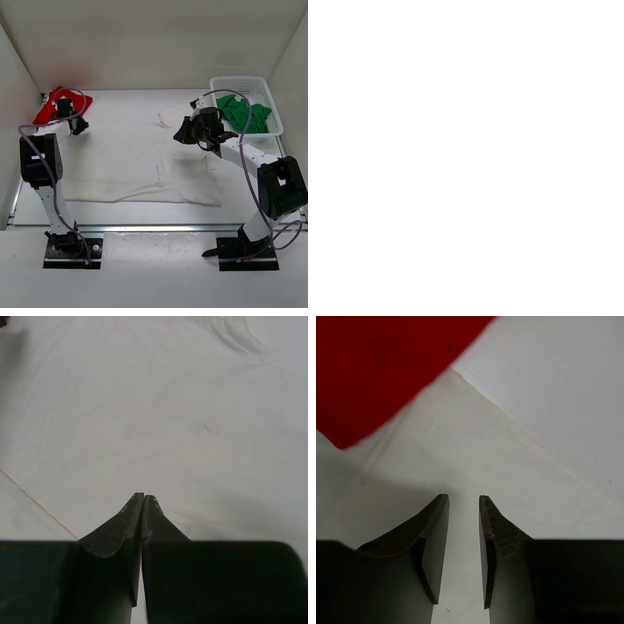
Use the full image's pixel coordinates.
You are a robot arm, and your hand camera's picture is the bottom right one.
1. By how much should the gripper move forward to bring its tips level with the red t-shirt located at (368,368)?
3.1 cm.
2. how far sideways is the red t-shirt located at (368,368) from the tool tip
Left: 4.4 cm.
